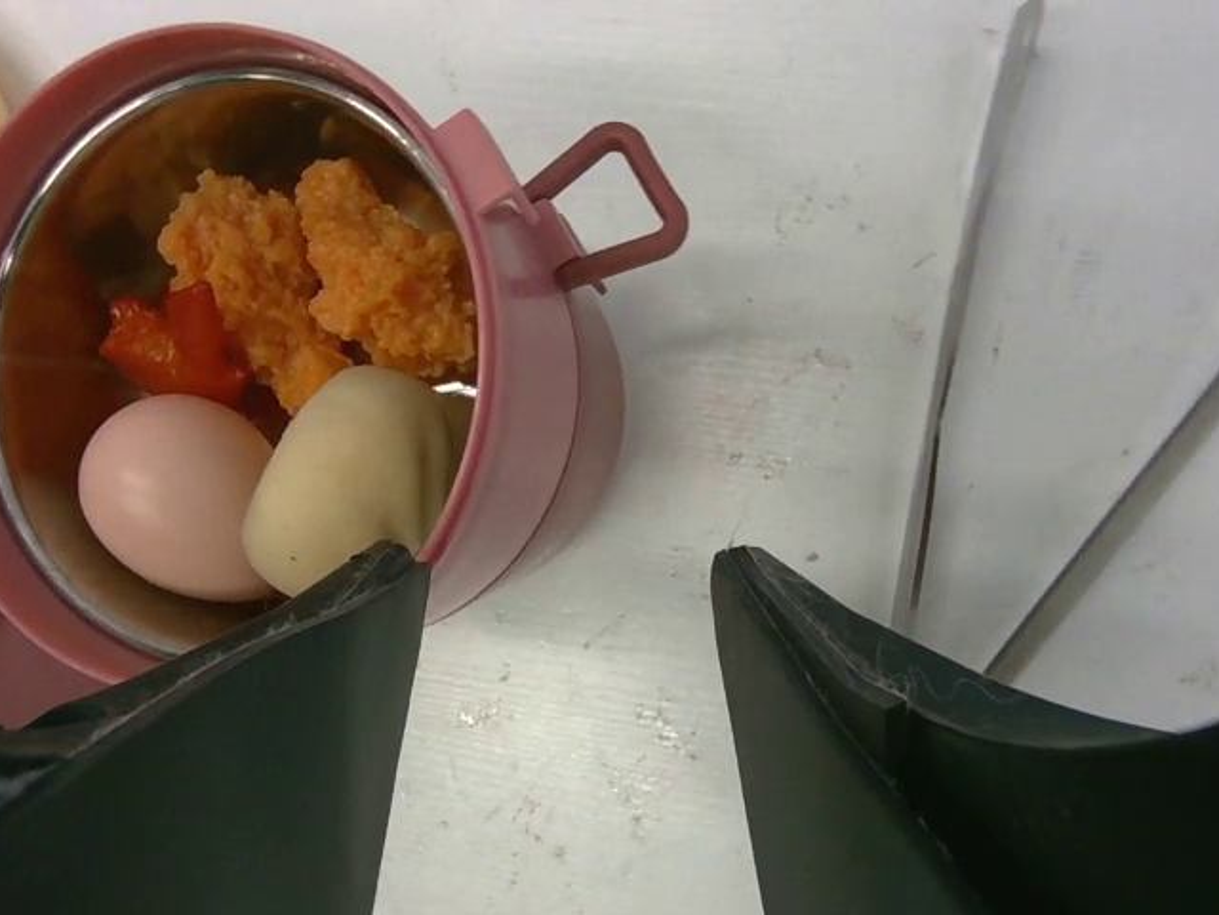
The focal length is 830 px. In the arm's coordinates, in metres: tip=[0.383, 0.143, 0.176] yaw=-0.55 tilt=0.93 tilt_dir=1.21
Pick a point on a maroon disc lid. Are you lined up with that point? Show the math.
Maroon disc lid: pixel (0, 681)
Where the gripper would land if lowered vertically: (676, 522)
Error right in the picture ≈ -0.313 m
Error up in the picture ≈ -0.078 m
Picture right, in the arm's axes = (cos(yaw), sin(yaw)) = (cos(-0.55), sin(-0.55)) = (0.853, -0.523)
Picture up, in the arm's axes = (-sin(yaw), cos(yaw)) = (0.523, 0.853)
Move = error right · picture right + error up · picture up = -0.313 · (0.853, -0.523) + (-0.078) · (0.523, 0.853) = (-0.308, 0.097) m
New position = tip + move = (0.383, 0.143) + (-0.308, 0.097) = (0.075, 0.240) m
Distance to move = √((-0.308)² + 0.097²) = 0.323 m
Lined up (within 0.02 m)? 0.323 ≥ 0.02, so no
